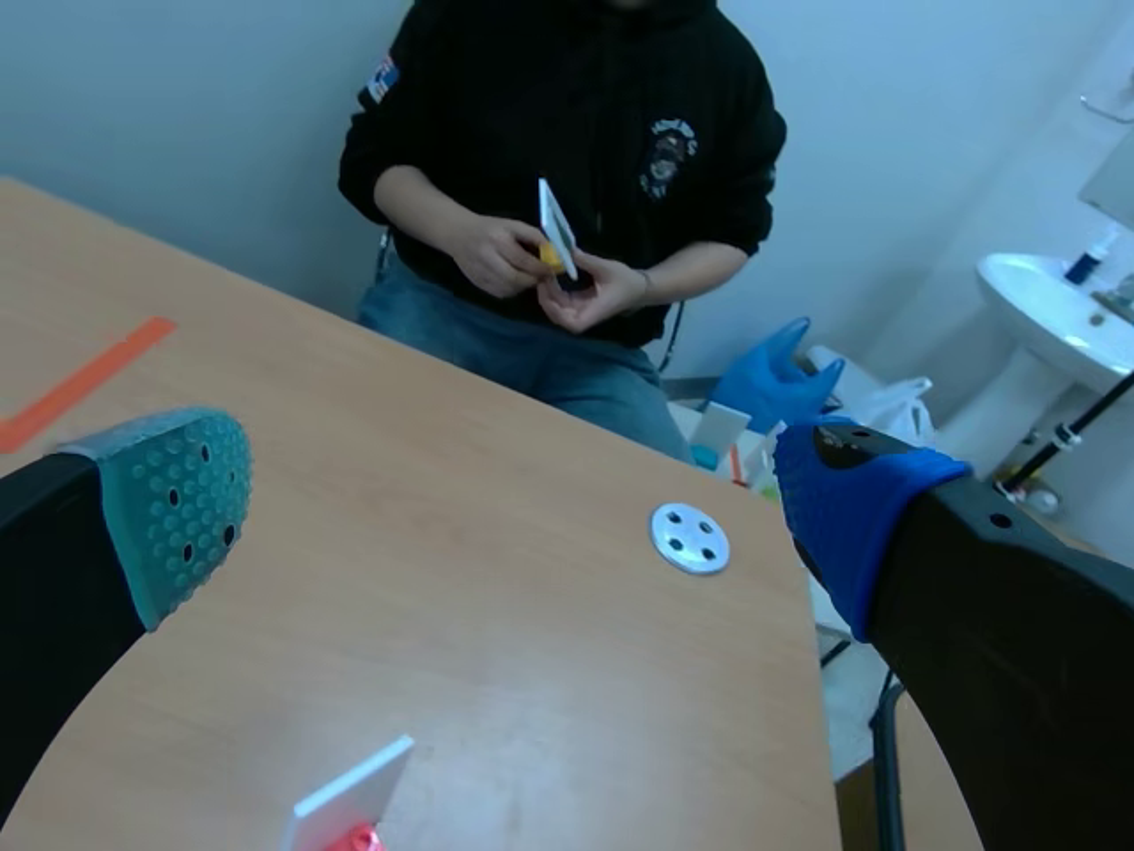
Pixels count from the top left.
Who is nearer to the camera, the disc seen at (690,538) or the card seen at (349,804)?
The card, I think.
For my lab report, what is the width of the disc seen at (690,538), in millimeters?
The disc seen at (690,538): about 76mm.
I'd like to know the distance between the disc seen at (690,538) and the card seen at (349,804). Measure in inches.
About 14.3in, straight-line.
